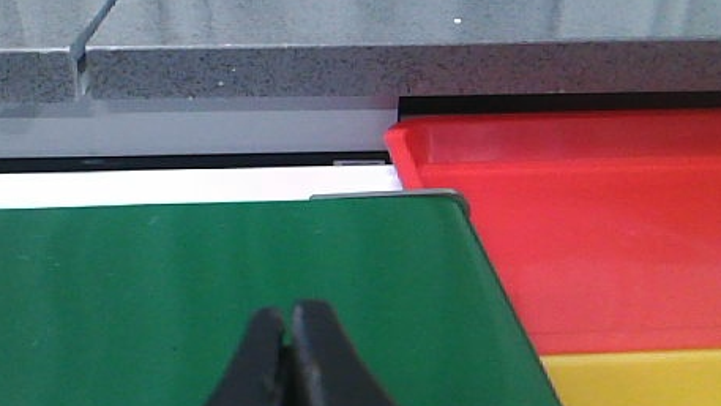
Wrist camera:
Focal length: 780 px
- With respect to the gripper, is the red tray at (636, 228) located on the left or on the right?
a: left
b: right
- b
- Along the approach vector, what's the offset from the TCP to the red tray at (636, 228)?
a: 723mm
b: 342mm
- b
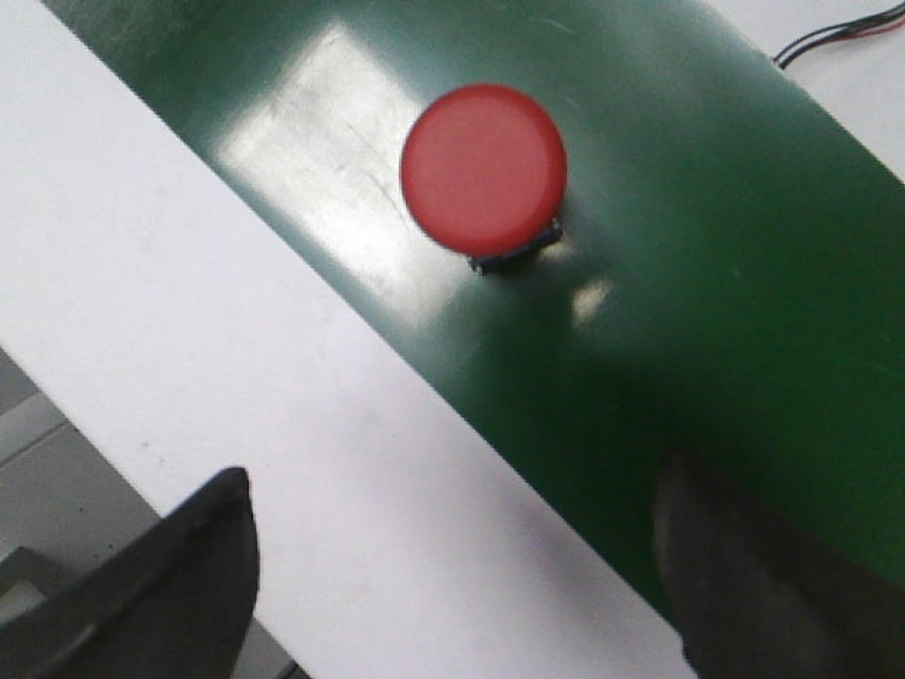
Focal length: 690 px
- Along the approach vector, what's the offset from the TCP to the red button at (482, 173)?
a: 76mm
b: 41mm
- b
